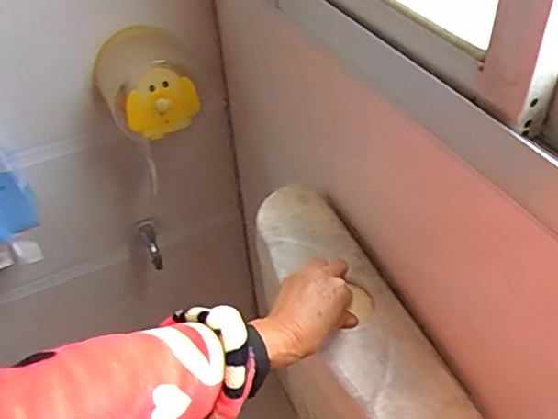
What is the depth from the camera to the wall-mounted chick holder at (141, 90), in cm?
89.3
